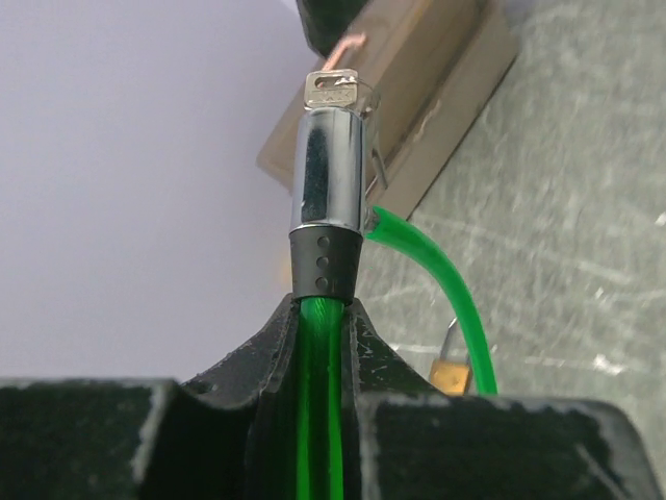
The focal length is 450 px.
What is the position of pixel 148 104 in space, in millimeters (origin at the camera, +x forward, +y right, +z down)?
(753, -306, -241)

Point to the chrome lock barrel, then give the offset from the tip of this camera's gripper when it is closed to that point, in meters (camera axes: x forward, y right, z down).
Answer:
(327, 167), offset (-0.018, 0.000, -0.043)

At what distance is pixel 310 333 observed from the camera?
11.8 centimetres

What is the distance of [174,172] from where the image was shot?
77.5 cm

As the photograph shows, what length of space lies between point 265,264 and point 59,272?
1.159 ft

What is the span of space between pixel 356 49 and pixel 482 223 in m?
0.330

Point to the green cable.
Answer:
[444, 271]

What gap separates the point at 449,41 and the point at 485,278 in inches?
13.99

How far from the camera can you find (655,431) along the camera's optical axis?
1.398 feet

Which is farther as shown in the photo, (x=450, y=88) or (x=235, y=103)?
(x=235, y=103)

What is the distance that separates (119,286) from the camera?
0.704m

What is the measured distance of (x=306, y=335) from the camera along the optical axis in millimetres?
118

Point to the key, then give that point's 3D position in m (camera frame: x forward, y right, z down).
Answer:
(333, 92), at (0.142, 0.000, -0.050)

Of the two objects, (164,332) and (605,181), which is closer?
(605,181)

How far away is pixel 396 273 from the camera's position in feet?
2.431

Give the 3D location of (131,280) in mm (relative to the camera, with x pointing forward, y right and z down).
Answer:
(717, -318, 49)

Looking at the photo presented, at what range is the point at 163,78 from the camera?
30.38 inches

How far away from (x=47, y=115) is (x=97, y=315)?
29.8 cm

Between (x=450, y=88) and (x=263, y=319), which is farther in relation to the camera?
(x=263, y=319)

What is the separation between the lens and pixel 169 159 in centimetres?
77.1
